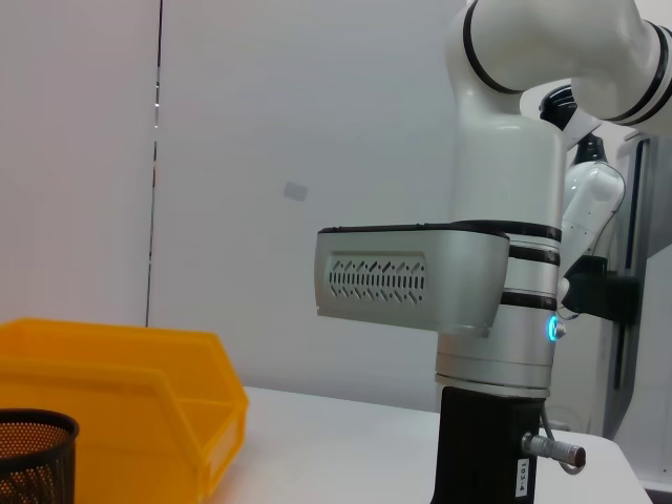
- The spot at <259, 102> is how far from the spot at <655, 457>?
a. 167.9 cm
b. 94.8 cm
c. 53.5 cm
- a
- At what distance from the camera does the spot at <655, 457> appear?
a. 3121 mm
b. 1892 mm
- b
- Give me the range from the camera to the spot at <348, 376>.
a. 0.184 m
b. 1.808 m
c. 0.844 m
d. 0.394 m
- c
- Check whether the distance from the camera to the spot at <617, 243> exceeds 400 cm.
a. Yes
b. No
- b
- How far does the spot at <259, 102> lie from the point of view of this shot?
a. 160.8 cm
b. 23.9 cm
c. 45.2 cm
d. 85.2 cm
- d
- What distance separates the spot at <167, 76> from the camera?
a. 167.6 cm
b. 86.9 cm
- b
